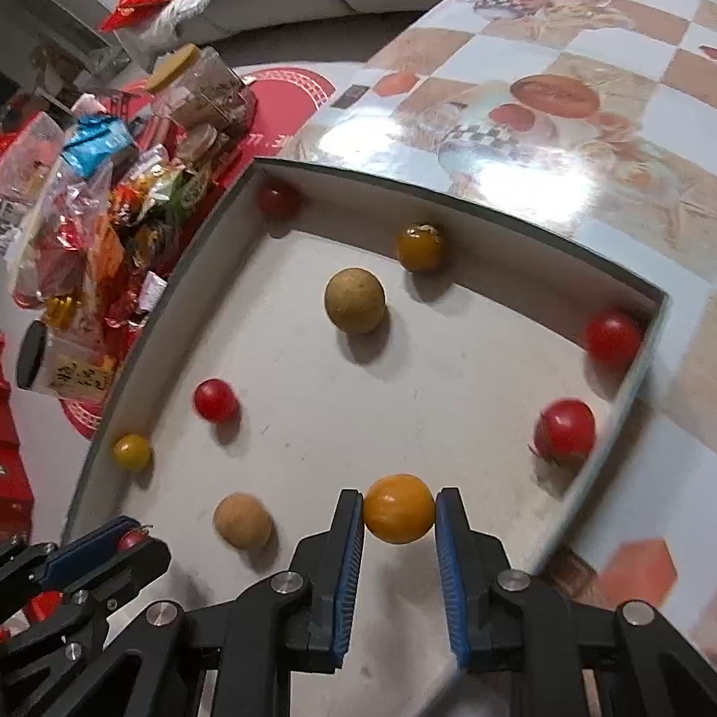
In this picture, how far from the camera is the brown round fruit located at column 356, row 307? Answer in centimetres.
=> It's 16.1 cm away.
Tell me the width of the brown round fruit located at column 356, row 307 in the real world. Answer in centimetres.
=> My estimate is 2.4 cm.
